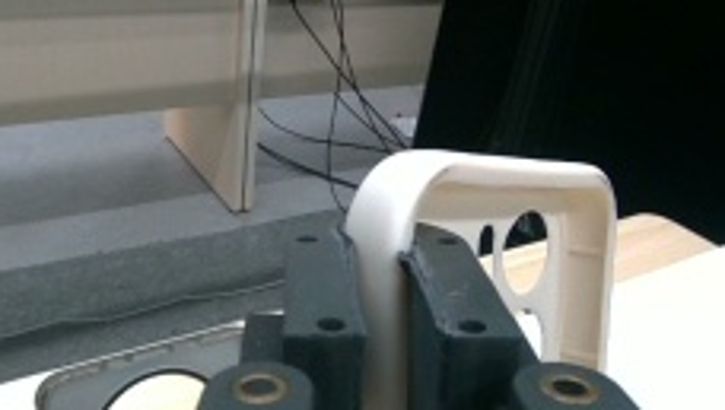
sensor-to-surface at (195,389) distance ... 0.447 meters
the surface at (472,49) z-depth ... 1.543 meters
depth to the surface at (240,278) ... 1.653 meters
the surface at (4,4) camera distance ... 1.385 meters
